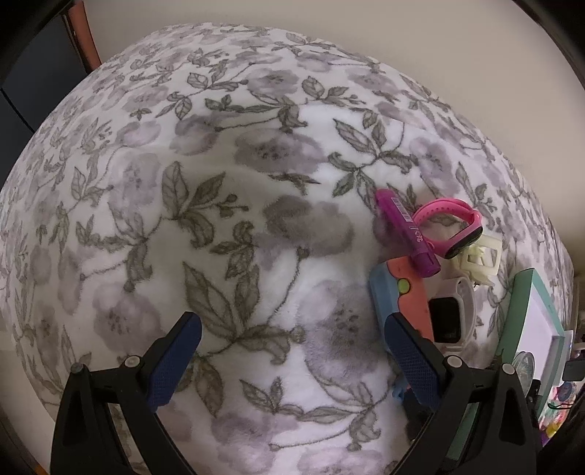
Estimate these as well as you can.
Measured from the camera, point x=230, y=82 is 21 centimeters away.
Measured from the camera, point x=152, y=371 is 6 centimeters away.
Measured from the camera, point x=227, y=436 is 12 centimeters away.
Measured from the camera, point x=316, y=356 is 14 centimeters away.
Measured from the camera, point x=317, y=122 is 19 centimeters away.
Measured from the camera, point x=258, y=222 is 16 centimeters away.
